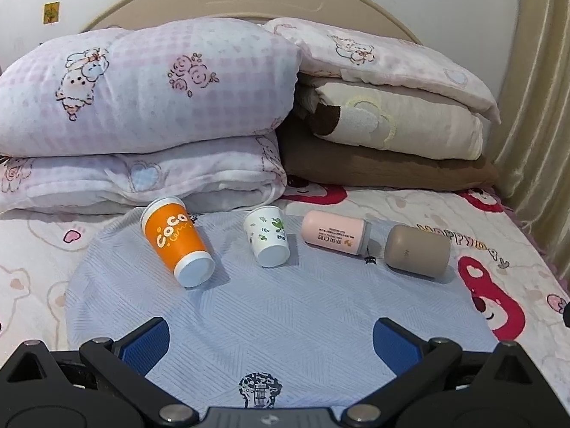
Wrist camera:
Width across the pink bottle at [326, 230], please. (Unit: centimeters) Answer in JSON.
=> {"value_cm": 5.8}
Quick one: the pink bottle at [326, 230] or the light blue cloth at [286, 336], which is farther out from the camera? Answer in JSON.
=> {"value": "pink bottle"}
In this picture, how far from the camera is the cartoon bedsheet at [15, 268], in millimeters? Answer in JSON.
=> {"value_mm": 445}
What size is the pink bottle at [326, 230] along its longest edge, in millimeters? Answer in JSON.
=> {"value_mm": 114}
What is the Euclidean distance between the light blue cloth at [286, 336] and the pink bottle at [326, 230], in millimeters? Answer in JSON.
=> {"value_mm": 196}
